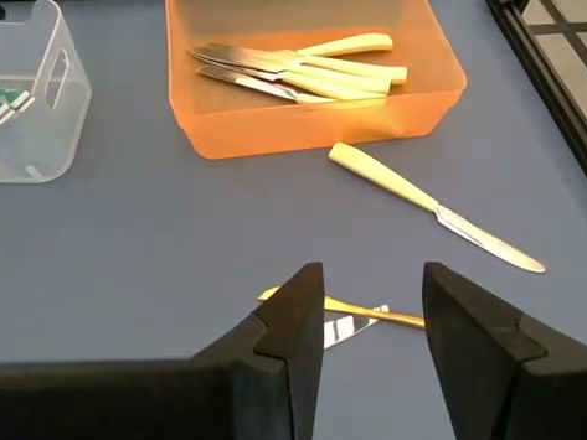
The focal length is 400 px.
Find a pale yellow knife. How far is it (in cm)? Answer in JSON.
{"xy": [348, 155], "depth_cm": 36.9}
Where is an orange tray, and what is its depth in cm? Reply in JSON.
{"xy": [240, 123], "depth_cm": 32.9}
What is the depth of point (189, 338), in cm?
29.7
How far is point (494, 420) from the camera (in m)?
0.067
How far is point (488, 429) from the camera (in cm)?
6.9
